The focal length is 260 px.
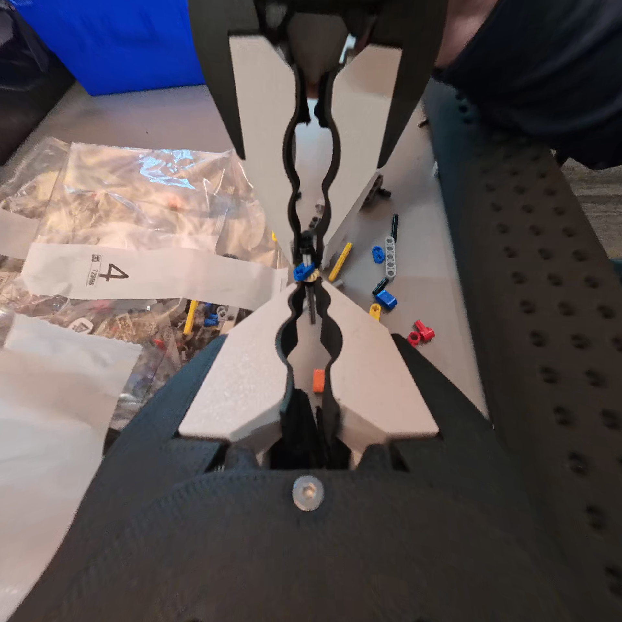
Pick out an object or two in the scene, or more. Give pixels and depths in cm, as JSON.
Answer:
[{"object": "blue bin", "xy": [111, 43], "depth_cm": 32.2}, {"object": "grey table", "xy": [370, 269], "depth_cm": 21.4}, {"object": "yellow axle", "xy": [340, 261], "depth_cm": 21.4}, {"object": "numbered parts bags", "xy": [134, 235], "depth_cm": 22.3}]

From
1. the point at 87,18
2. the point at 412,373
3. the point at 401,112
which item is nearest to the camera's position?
the point at 412,373

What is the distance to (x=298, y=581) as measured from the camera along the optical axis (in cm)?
3.9

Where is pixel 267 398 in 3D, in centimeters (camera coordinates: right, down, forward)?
(-1.2, 2.4, 7.2)

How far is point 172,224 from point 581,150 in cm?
38.9

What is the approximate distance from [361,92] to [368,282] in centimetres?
12.5

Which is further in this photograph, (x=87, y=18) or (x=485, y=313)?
(x=87, y=18)

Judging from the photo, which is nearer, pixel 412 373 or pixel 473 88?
pixel 412 373

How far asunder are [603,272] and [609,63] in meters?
0.150

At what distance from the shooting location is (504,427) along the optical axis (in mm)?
148

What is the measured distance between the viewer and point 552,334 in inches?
6.22

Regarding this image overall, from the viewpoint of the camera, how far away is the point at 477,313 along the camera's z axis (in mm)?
179

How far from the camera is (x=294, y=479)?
0.167ft

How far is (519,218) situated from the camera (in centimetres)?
19.8

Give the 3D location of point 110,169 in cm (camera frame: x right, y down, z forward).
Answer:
(-17.5, -12.3, 22.7)

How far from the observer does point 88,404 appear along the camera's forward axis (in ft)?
0.340

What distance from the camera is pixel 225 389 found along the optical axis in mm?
74

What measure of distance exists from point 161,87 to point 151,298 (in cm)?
37.3
